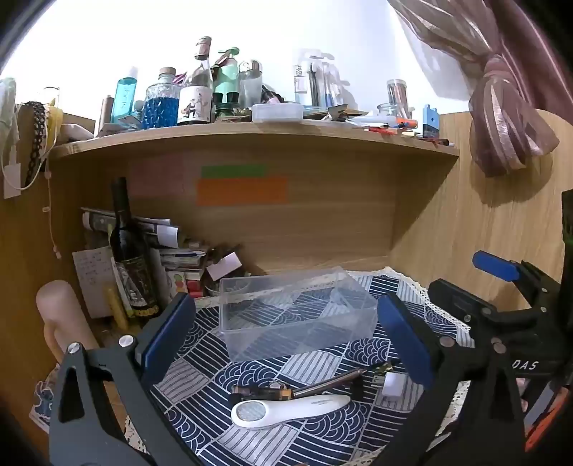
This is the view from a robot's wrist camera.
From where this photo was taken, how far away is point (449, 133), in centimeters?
I'd estimate 34.1 cm.

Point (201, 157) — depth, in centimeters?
Looks like 44.3 cm.

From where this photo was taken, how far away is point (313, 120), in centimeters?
It's 26.8 cm away.

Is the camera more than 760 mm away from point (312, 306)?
No.

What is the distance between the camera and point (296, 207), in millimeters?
It's about 521 mm away.

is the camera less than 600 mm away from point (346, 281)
Yes.

